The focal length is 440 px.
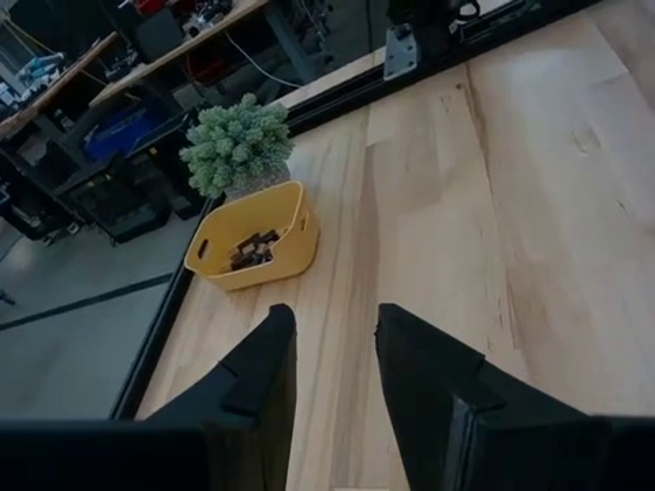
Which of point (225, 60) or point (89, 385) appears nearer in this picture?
point (89, 385)

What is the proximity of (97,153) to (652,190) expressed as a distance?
3405mm

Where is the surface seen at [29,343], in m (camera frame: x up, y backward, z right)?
(-0.633, -2.681, -1.932)

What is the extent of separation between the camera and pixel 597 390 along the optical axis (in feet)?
0.90

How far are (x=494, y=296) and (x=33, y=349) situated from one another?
9.978ft

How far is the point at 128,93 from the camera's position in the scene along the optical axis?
323.2cm

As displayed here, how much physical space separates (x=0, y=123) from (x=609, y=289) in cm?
390.2

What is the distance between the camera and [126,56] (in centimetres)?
308.5

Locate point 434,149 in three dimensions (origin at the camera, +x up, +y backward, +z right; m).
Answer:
(0.109, -0.515, 0.120)

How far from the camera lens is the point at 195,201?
2636mm

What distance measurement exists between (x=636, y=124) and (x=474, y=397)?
1.407 ft

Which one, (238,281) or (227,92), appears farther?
(227,92)

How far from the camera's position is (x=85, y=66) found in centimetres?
325.0

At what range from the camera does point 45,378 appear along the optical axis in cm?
228.4

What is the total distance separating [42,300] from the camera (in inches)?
119.43

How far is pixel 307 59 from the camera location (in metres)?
2.79

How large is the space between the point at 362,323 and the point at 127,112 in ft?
11.00

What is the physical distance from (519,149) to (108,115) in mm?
3535

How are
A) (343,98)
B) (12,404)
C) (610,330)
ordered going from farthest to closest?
(12,404) → (343,98) → (610,330)

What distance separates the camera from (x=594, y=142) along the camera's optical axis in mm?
408

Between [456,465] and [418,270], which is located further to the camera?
[418,270]

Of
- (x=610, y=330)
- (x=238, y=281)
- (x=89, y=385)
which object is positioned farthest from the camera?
(x=89, y=385)

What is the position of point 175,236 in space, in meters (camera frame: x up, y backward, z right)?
(0.055, -2.646, -0.937)
